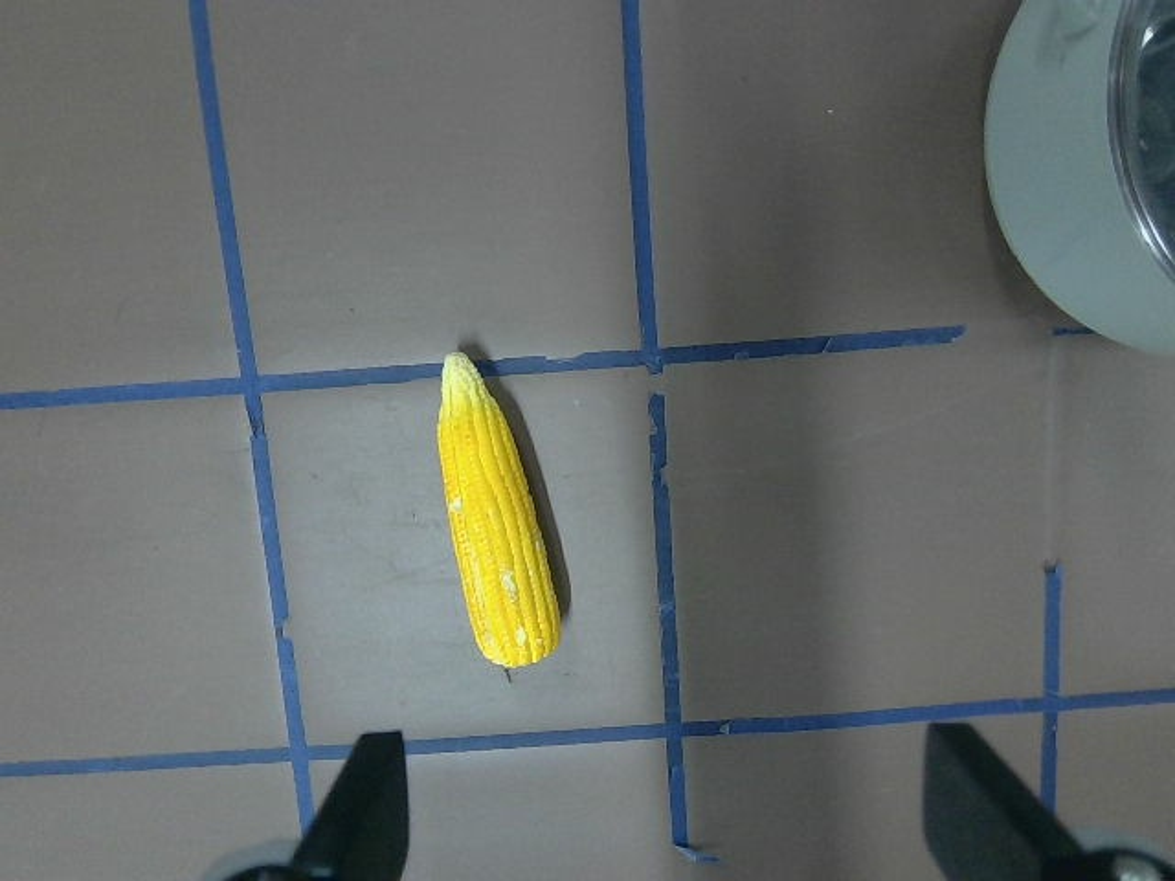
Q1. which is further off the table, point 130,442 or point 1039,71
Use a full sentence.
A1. Of point 130,442 and point 1039,71, point 1039,71 is higher.

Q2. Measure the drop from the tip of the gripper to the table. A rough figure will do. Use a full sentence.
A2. The fingertips are 355 millimetres off the table.

